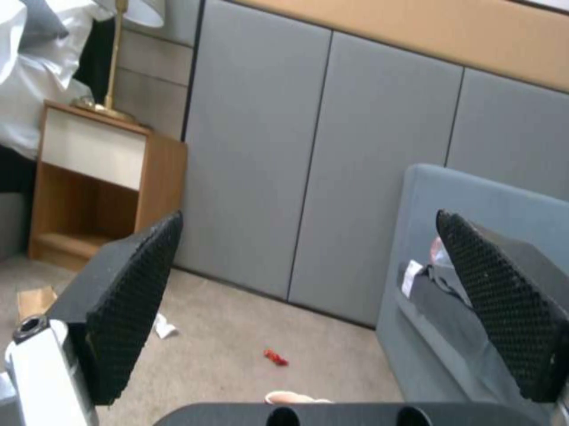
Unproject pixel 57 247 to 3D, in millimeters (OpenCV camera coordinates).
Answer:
(-875, 98, 1096)

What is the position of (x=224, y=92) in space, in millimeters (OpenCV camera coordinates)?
(-269, -408, 1284)

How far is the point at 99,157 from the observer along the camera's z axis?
1020mm

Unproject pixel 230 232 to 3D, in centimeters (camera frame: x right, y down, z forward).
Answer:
(-25.4, 6.5, 134.7)

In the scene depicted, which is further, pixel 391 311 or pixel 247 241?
pixel 247 241

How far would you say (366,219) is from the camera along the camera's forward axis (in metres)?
1.261

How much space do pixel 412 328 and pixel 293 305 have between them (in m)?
0.644

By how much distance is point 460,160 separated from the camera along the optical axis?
1188 mm

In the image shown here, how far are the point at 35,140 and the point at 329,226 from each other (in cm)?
114.0

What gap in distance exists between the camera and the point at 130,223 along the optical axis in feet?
4.531

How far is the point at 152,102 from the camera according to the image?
1.332 m

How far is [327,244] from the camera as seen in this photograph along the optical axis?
1.296 metres

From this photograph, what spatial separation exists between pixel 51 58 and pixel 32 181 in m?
0.347

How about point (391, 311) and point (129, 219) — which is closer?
point (391, 311)

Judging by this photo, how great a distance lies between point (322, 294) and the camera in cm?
132.4

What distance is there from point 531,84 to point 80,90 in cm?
183.1

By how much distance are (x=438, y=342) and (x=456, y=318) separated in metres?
0.063

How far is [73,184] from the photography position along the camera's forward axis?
4.007 ft

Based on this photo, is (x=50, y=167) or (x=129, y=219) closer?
(x=50, y=167)

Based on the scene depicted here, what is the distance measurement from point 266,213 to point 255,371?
0.599 m

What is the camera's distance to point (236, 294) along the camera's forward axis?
1.286 m
